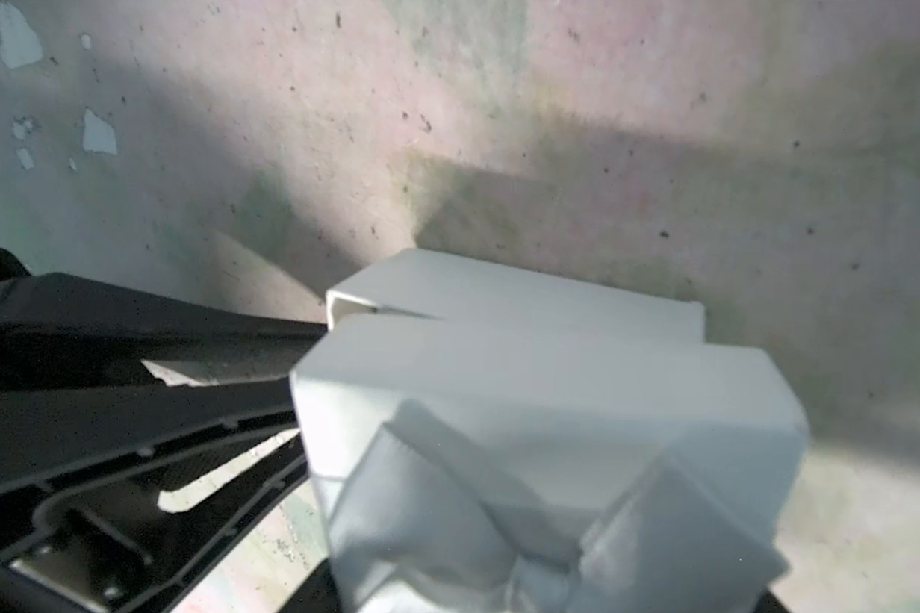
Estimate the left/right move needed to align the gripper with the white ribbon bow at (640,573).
0.6 inches right

